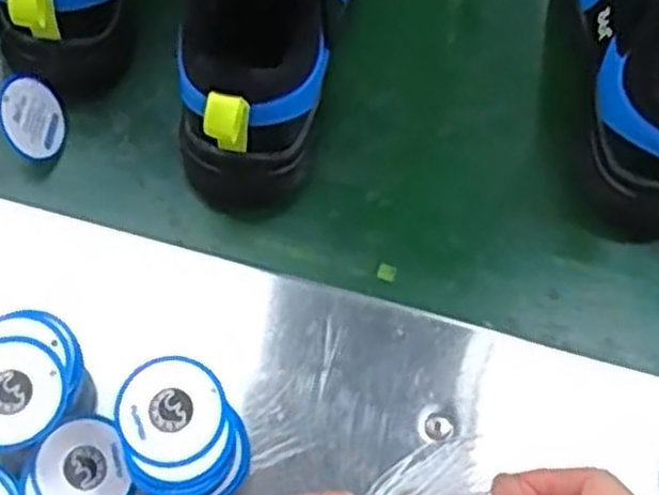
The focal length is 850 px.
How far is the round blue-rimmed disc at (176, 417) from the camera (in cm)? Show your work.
Opposite edges: (114, 410), (223, 410)
Real size ≈ 4.9 cm
Size in pixels = 223 − 114 = 109 px
Depth = focal length × real size ÷ size in pixels = 850 × 4.9 ÷ 109 = 38.2 cm
